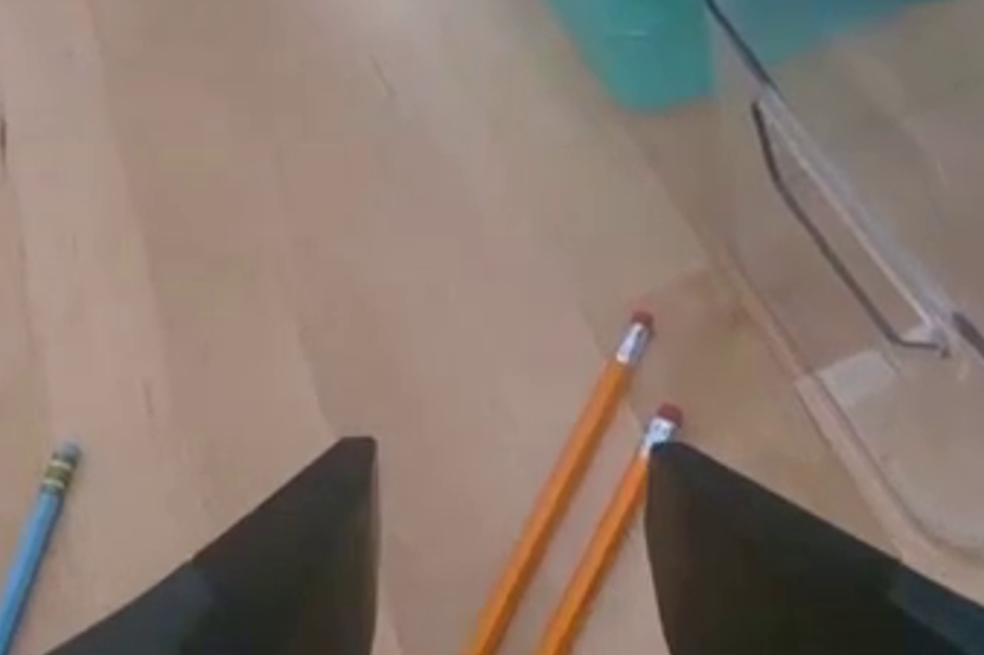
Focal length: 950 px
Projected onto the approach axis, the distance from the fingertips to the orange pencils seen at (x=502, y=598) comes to 13.3 centimeters.
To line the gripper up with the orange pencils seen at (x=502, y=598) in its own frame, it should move 0.9 centimeters to the right and 10.9 centimeters down.
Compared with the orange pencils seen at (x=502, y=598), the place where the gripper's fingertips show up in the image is higher.
